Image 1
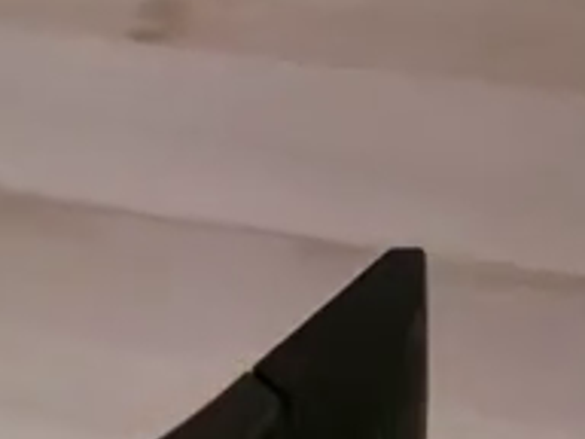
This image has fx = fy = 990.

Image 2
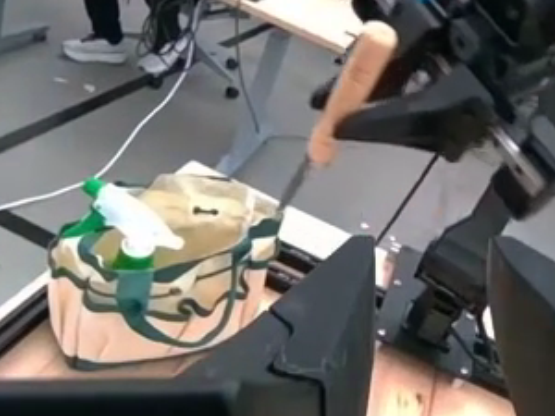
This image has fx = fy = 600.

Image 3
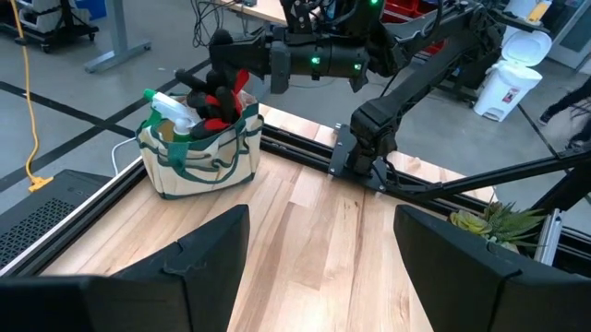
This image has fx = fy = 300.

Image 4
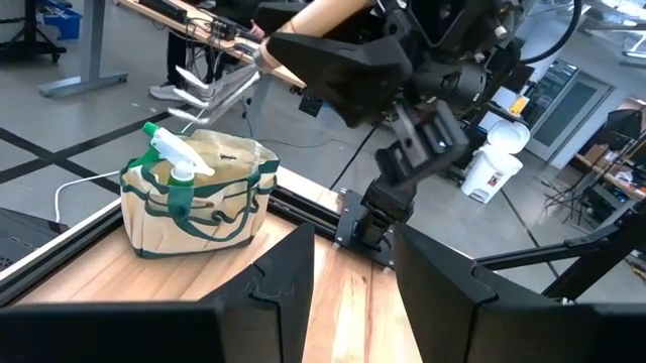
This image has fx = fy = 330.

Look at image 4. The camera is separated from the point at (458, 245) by 106.8 in.
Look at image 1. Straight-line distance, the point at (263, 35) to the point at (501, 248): 3.1 in.
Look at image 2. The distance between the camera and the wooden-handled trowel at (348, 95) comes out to 11.4 in.
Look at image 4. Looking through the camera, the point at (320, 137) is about 135.1 in away.
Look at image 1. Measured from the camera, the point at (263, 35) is 9.4 in away.
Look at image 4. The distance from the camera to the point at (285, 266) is 2.9 in.
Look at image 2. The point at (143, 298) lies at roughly 20.3 in from the camera.
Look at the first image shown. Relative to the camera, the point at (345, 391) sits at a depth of 2.9 in.
